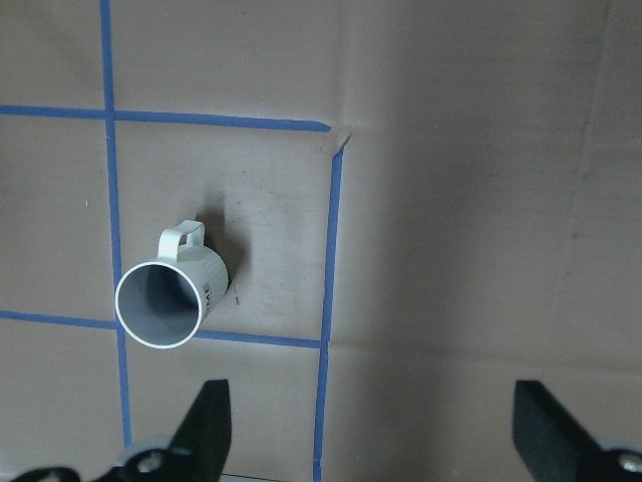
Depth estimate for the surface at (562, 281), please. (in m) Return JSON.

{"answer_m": 0.487}

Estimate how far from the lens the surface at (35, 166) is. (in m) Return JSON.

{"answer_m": 0.506}

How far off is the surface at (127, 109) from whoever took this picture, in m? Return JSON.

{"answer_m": 0.481}

